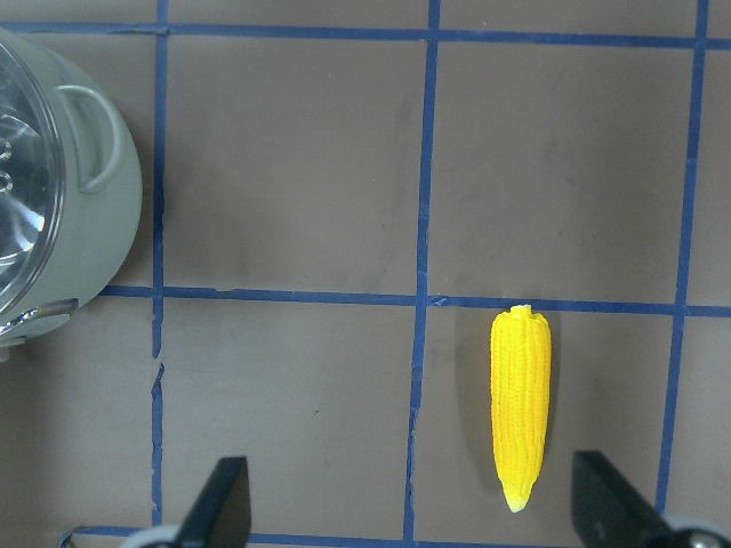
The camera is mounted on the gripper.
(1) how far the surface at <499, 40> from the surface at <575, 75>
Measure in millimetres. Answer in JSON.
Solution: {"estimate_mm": 74}
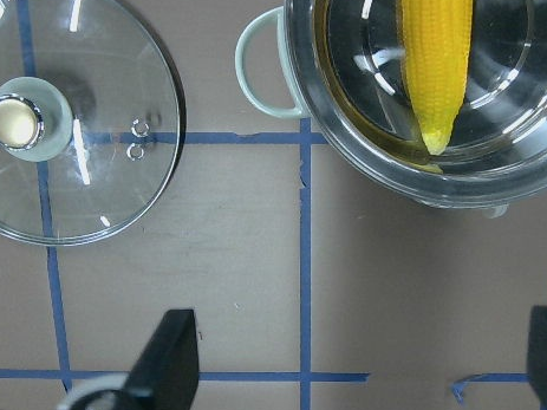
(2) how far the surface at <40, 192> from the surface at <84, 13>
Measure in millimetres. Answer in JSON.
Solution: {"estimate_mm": 167}
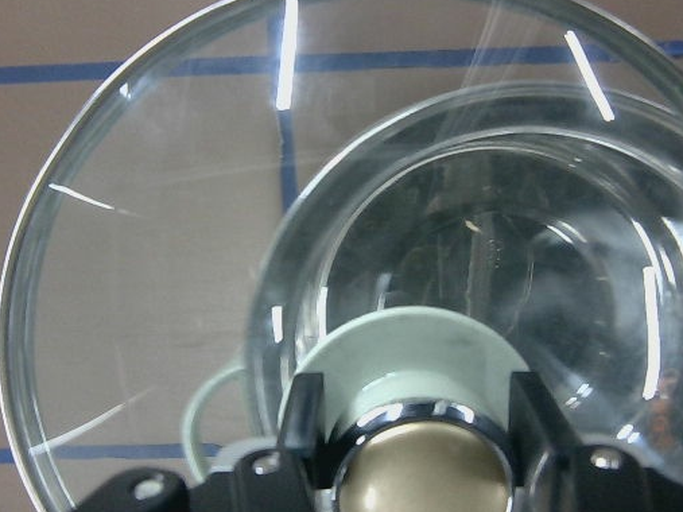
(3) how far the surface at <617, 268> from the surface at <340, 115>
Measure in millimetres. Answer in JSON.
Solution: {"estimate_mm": 197}
